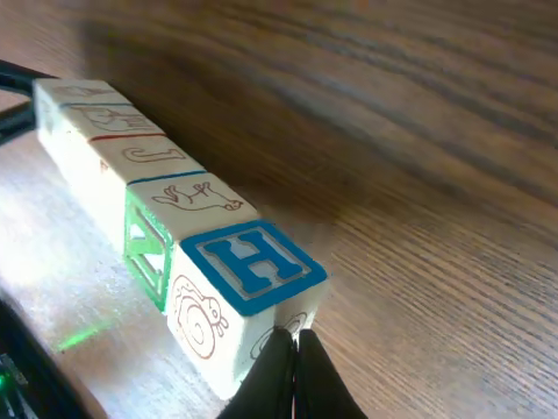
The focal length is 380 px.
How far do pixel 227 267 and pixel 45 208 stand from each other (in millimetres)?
233

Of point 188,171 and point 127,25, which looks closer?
point 188,171

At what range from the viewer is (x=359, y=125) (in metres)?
0.109

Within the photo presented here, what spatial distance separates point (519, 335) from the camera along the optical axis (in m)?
0.096

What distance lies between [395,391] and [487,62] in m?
0.104

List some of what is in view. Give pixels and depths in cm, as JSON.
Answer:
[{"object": "green-faced block", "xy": [149, 251], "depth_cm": 11.1}]

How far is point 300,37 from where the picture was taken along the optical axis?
11.4 centimetres

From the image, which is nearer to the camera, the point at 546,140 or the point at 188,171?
the point at 546,140

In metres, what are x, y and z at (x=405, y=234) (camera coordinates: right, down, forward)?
(0.037, 0.007, 0.109)

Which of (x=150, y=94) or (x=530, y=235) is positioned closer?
(x=530, y=235)

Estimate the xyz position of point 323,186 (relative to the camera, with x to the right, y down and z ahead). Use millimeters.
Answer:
(15, -7, 122)

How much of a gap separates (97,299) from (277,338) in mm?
213

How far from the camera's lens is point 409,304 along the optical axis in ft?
0.373

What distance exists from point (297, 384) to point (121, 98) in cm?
14.8

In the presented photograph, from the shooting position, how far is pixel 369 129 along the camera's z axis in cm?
10.8

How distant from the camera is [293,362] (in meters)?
0.080

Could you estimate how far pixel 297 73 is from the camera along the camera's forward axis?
11.8 cm

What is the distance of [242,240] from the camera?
105 millimetres
